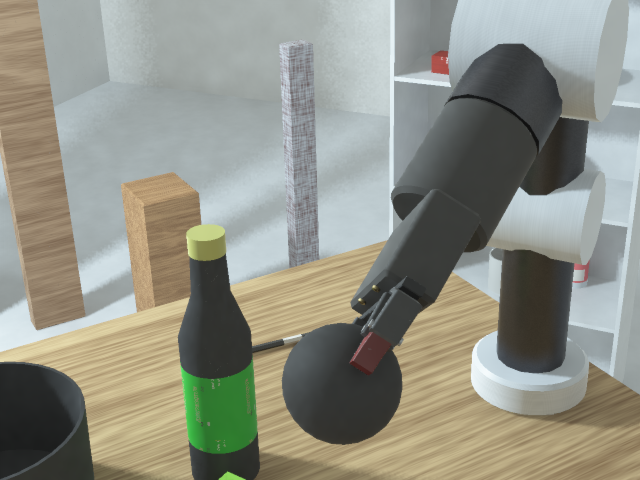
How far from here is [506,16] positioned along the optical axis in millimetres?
594

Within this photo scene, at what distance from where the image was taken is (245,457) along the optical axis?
82.9cm

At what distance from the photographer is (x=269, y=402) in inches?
37.34

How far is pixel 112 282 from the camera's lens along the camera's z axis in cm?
291.7

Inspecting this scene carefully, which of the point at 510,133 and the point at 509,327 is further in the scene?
the point at 509,327

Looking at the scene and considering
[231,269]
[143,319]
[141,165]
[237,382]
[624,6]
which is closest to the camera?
[624,6]

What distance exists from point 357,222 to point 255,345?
7.332ft

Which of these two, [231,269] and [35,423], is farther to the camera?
[231,269]

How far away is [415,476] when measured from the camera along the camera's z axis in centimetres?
84.6

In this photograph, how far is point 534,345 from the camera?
35.70 inches

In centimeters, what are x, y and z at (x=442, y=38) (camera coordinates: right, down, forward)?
(28.1, -46.2, 224.3)

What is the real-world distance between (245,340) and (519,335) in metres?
0.273

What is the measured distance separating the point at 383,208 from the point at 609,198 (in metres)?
1.299

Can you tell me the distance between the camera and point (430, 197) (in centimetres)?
53.4

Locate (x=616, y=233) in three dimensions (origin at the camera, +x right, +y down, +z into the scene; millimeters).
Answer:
(684, -15, 2257)

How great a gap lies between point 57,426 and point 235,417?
0.173 m

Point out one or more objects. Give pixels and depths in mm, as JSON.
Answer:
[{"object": "bottle", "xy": [217, 366], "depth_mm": 780}]

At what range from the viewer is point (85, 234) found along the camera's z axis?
10.565 ft
